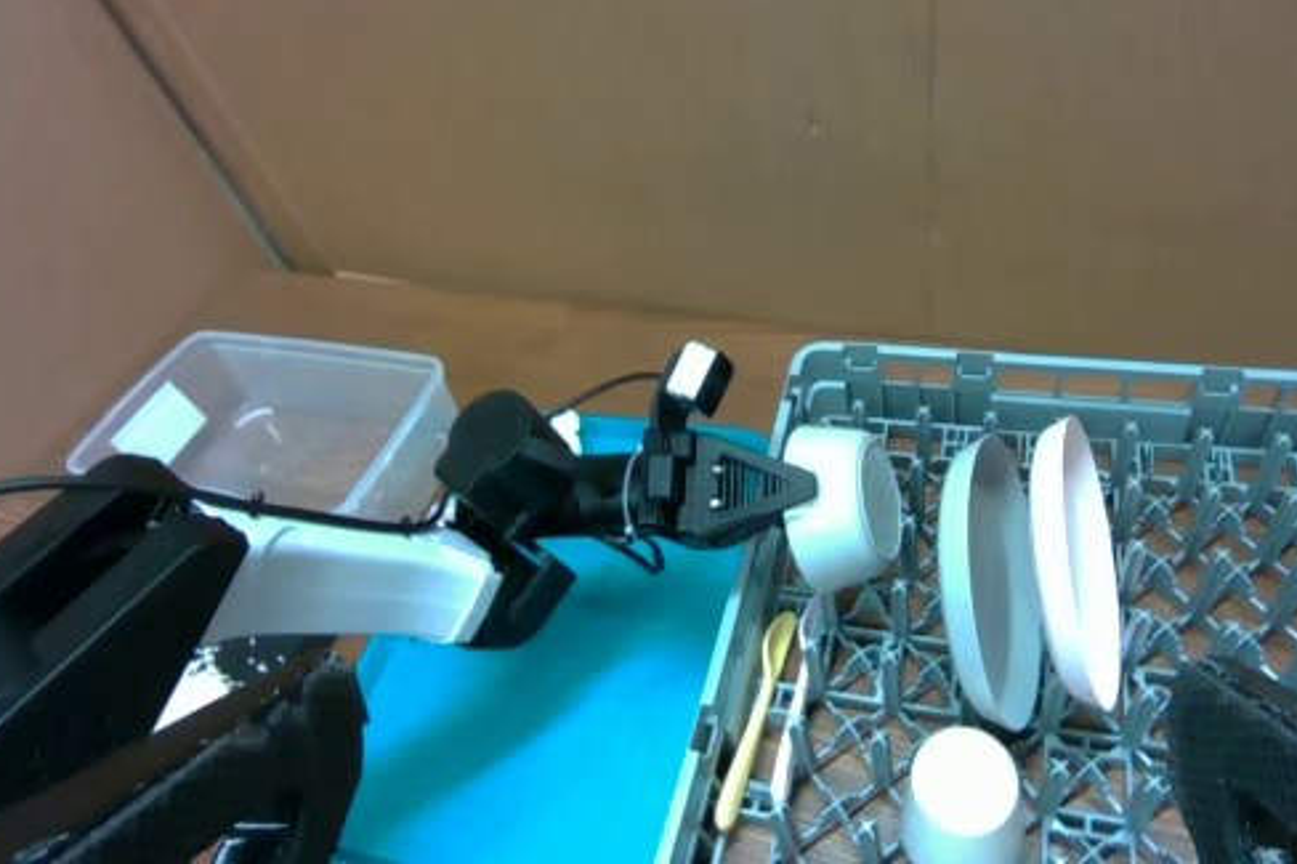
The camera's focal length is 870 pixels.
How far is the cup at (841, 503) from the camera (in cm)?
58.7
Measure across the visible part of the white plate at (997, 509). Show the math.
Real span ≈ 16.8 cm
Opposite edges: (973, 446), (1003, 726)
Span in pixels = √((1003 − 973)² + (726 − 446)²) = 282 px
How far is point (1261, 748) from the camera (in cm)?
7.8
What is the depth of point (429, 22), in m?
0.779
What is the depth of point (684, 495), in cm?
54.3
